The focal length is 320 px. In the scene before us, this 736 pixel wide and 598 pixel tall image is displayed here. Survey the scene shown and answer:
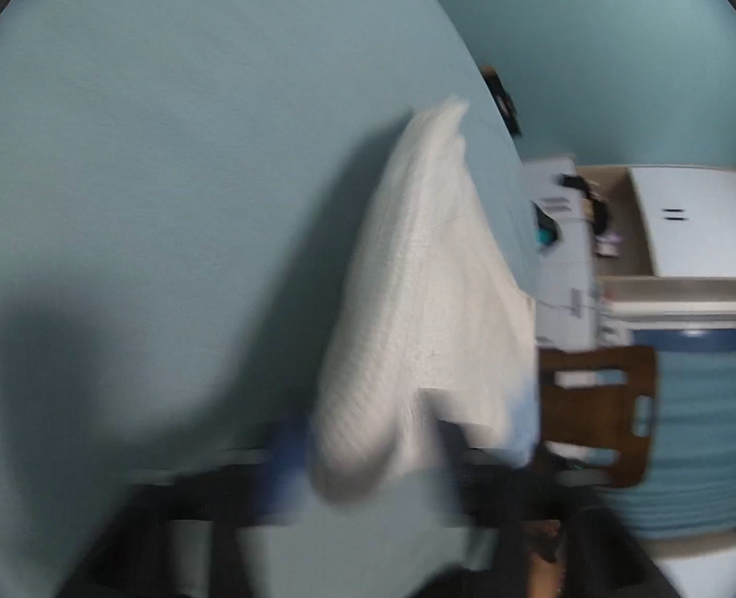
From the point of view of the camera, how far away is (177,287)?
111 mm

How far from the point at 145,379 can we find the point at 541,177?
1.97m

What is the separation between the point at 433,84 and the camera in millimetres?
327

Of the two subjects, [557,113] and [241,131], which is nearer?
[241,131]

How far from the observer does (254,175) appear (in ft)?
0.46

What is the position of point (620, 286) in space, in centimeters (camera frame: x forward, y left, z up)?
(131.6, -136.5, 8.1)

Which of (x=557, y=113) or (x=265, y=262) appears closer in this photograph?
(x=265, y=262)

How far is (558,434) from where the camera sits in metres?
0.79

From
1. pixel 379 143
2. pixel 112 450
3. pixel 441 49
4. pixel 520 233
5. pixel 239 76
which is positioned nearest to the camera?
pixel 112 450

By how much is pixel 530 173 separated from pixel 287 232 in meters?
1.90

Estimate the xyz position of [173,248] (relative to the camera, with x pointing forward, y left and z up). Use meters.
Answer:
(0.109, 0.078, 0.021)

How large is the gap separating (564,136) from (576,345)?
115.6 cm

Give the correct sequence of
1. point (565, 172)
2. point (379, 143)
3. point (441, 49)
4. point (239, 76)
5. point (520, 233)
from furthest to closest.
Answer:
1. point (565, 172)
2. point (520, 233)
3. point (441, 49)
4. point (379, 143)
5. point (239, 76)

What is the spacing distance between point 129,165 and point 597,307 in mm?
1662

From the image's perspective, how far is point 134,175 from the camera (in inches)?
3.59

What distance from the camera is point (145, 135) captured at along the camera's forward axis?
9.3 cm

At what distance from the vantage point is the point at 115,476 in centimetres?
8.1

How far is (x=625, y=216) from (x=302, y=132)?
2152mm

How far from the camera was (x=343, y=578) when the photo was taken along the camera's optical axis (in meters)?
0.18

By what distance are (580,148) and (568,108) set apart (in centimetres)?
29.6

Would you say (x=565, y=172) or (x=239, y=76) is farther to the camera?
(x=565, y=172)

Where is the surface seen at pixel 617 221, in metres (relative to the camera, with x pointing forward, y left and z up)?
(1.493, -1.563, 0.502)

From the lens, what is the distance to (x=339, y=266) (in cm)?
19.0
